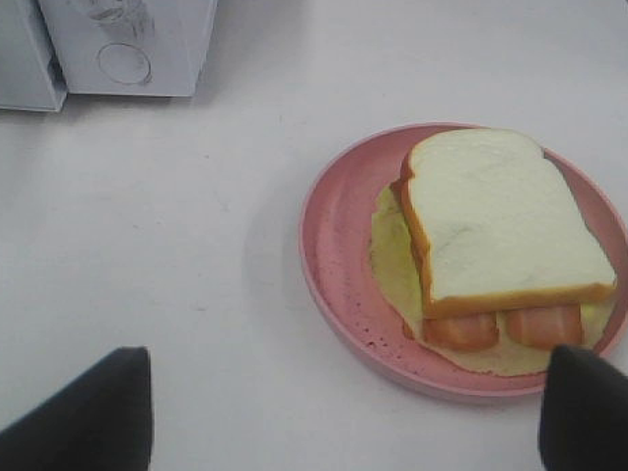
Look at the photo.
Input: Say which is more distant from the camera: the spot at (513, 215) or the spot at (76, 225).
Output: the spot at (76, 225)
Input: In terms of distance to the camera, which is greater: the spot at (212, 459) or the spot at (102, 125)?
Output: the spot at (102, 125)
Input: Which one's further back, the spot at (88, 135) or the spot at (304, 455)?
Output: the spot at (88, 135)
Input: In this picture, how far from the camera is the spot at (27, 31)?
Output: around 476 millimeters
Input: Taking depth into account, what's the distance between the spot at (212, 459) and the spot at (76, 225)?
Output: around 189 millimeters
